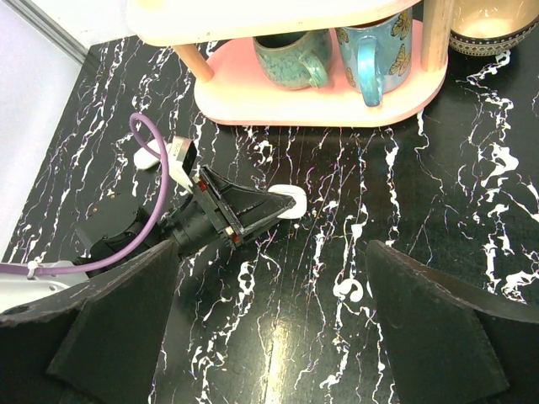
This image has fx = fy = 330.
So is the butterfly mug seen at (375, 48) closer to the fingertips, or the teal mug seen at (295, 59)?
The butterfly mug.
